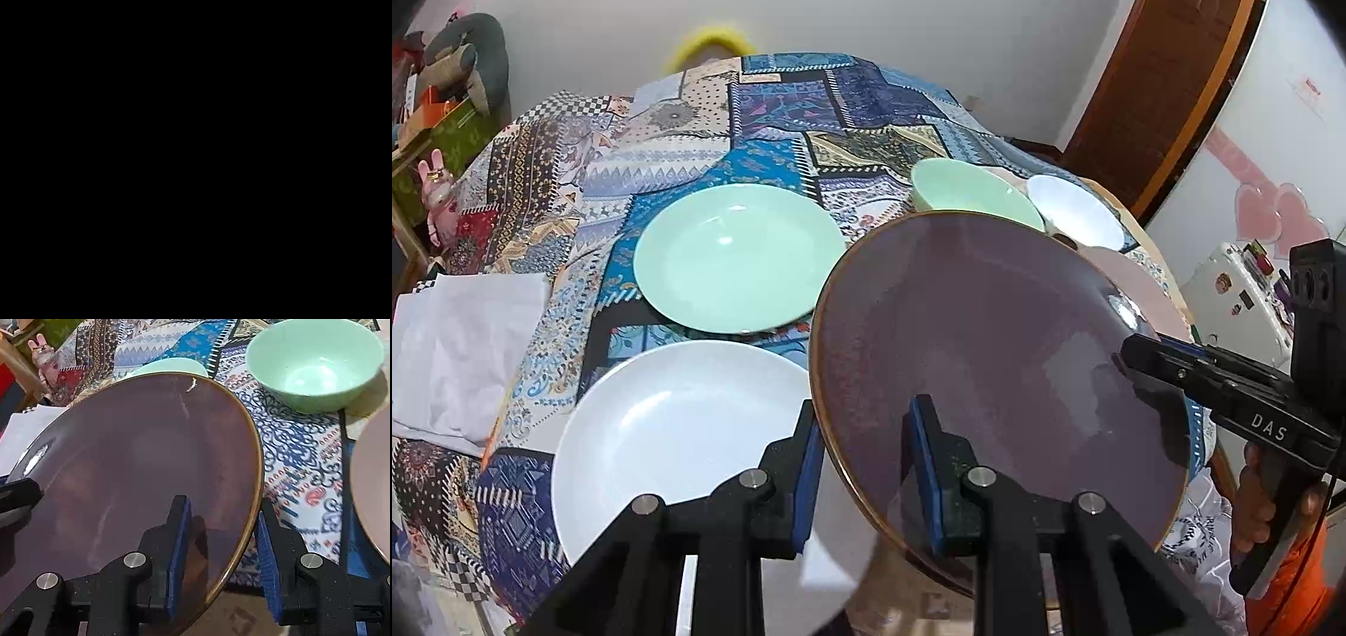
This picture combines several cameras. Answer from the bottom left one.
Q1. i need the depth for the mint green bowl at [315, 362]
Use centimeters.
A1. 29.7

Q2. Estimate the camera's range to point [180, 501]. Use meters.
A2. 0.115

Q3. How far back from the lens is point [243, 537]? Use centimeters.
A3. 10.9

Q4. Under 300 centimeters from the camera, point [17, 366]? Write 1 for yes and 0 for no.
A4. 1

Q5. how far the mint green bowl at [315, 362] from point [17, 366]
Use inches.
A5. 68.7

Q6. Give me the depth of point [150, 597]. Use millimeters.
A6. 73

